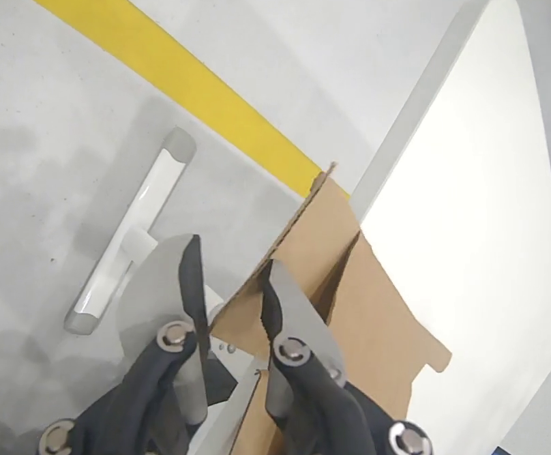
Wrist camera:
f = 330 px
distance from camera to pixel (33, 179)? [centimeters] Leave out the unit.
56.3

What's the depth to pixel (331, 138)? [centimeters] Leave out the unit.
99.4

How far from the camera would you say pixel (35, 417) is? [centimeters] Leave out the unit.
64.3

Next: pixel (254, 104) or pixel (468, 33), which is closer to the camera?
pixel (468, 33)

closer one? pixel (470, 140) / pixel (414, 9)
pixel (470, 140)

